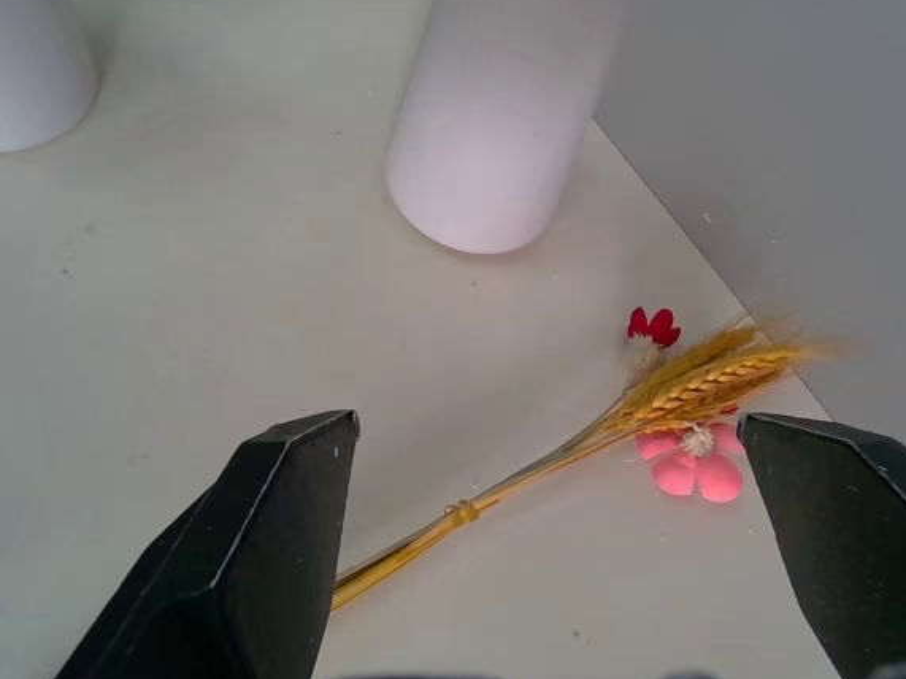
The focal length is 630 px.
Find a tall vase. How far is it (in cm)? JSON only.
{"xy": [513, 61], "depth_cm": 19.8}
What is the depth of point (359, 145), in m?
0.292
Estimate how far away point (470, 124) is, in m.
0.221
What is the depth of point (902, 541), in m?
0.068
